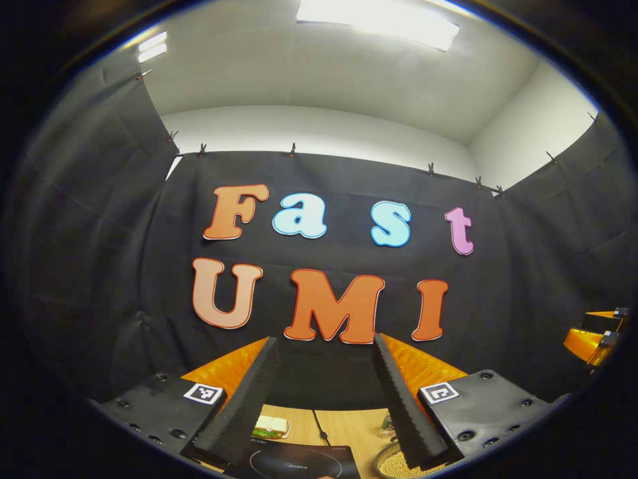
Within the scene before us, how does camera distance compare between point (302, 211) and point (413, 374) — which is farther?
point (302, 211)

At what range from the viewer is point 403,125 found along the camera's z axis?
7.538ft

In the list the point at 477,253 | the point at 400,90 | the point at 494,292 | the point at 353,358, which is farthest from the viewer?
the point at 400,90

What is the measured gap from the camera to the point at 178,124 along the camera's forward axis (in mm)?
2375

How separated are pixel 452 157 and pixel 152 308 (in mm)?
3396

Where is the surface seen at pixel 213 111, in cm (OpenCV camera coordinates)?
(-165.4, -227.7, 239.6)

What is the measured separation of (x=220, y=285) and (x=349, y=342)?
527 millimetres

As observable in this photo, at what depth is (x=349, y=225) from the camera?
0.880 metres

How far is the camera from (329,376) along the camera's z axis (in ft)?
1.952

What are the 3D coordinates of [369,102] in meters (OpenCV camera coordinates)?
(0.657, -2.040, 2.137)

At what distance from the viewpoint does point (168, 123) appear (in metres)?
2.386

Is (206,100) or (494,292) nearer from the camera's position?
(494,292)

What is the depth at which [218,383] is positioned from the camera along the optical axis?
0.232ft

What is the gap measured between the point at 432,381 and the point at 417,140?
117.25 inches

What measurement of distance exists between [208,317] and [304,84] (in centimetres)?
292.4

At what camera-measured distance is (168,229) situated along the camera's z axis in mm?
795

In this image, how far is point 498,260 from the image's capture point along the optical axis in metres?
0.788
